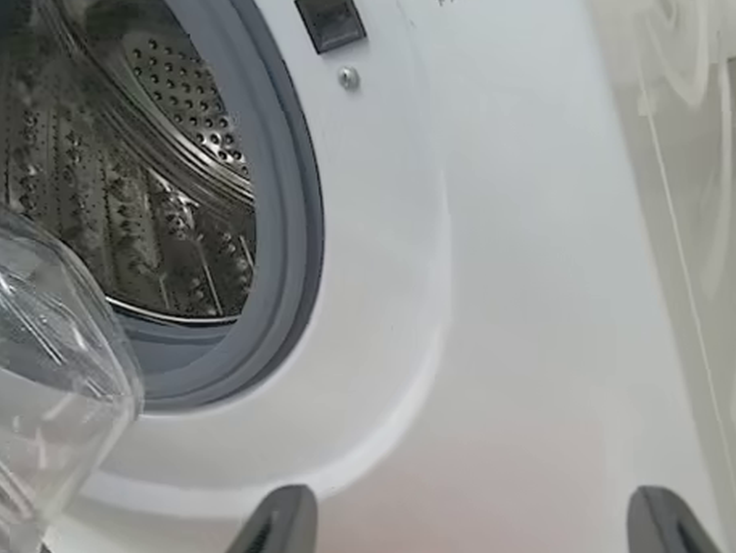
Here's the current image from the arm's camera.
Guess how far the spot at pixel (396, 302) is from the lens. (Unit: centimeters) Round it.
39 cm
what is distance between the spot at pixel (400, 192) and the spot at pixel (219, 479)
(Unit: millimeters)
268 mm
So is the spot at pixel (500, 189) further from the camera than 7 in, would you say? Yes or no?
Yes
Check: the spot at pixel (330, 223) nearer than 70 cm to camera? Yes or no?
Yes
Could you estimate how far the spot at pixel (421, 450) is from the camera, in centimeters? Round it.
42 cm
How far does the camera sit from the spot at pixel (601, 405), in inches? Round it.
14 in
